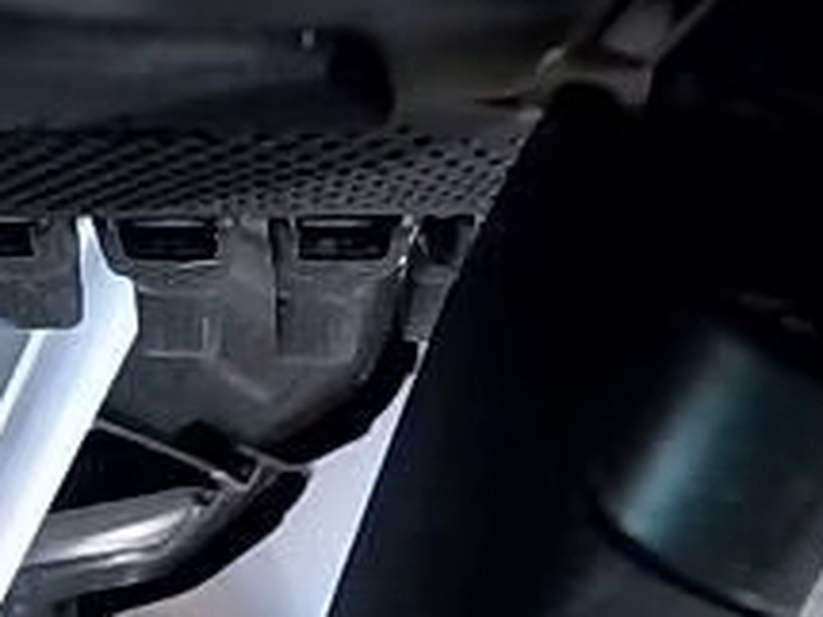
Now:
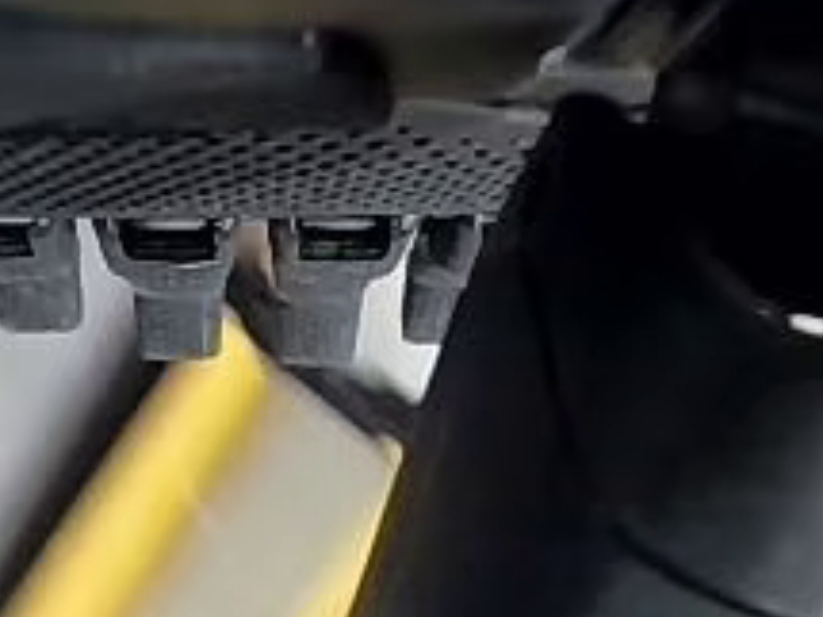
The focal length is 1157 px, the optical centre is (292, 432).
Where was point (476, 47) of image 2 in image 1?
on the gripper
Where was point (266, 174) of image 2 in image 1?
on the gripper
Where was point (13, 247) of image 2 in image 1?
on the gripper
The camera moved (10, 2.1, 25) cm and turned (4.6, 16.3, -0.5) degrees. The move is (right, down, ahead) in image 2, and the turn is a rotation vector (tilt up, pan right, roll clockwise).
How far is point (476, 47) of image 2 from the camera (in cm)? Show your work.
In image 1: it moves with the camera, so can't triangulate
Depth by eye ≈ 6.3 cm
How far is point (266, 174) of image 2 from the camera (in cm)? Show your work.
In image 1: it moves with the camera, so can't triangulate
Depth by eye ≈ 10.2 cm
